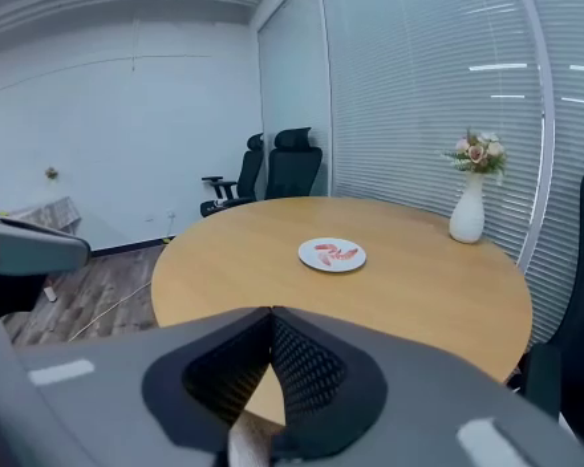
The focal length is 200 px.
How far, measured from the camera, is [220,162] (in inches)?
80.42

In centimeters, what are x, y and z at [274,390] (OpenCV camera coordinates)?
(-1.5, 16.9, 18.8)

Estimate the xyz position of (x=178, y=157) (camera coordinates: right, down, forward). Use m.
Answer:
(-1.193, -0.790, 1.812)

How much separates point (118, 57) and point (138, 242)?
2.041 metres

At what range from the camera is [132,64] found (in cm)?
122.5

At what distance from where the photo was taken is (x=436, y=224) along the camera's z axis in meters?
0.628

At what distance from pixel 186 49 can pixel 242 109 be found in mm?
933

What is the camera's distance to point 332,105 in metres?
1.071

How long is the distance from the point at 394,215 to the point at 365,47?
2.848 ft

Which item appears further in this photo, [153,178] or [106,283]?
[153,178]

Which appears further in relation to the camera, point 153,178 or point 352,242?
point 153,178

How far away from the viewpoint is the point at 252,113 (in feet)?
6.556

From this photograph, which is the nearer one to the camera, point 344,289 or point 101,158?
point 344,289

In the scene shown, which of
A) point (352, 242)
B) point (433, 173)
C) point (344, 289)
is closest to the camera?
point (344, 289)

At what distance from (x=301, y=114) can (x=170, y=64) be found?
5.204 feet

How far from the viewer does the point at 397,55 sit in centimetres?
64.6

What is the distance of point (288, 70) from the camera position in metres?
1.307

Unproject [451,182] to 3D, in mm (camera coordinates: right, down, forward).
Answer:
(635, -182, 672)

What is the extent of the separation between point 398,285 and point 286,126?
1.595 m

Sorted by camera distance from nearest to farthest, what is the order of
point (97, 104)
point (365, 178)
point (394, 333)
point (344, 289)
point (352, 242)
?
point (394, 333), point (344, 289), point (352, 242), point (365, 178), point (97, 104)

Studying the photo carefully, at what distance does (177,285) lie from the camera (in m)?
0.342

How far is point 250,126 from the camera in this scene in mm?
2041

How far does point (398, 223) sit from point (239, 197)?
1.710 metres
